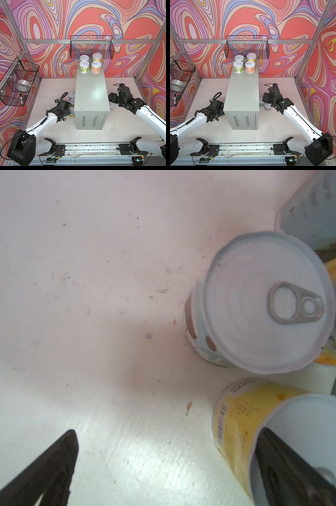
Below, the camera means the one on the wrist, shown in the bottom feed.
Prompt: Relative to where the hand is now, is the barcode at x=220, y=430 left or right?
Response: right

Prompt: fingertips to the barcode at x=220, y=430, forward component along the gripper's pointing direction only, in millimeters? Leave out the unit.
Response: 29

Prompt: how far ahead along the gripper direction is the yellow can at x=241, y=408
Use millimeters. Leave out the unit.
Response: 23

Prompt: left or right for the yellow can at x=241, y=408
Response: right

